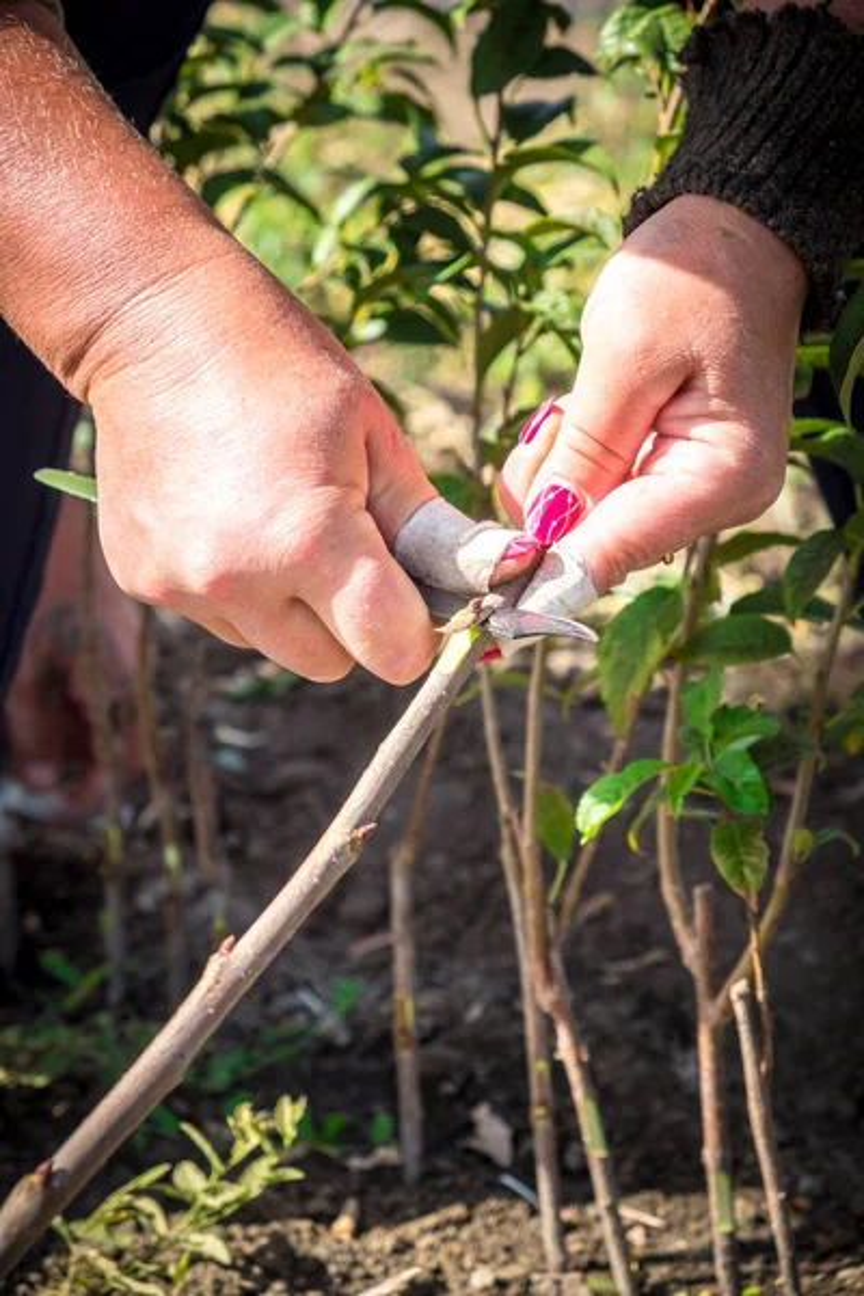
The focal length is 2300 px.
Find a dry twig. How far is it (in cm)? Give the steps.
Pixel: (409, 973)
Edges: (405, 1180), (443, 718)
Size in the image = sqrt((443 - 405)**2 + (1180 - 718)**2) = 464 px
Physical size ~ 28.9 cm
Distance from the camera = focal length * physical size / size in the image = 2300 * 28.9 / 464 = 143.3 cm
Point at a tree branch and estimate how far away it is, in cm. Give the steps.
Pixel: (765, 1137)
Edges: (739, 981), (793, 1294)
Size in the image = sqrt((793 - 739)**2 + (1294 - 981)**2) = 318 px
Physical size ~ 17.0 cm
Distance from the camera = focal length * physical size / size in the image = 2300 * 17.0 / 318 = 123.0 cm
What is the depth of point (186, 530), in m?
1.03
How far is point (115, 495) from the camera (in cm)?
105.8
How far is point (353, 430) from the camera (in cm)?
104.1
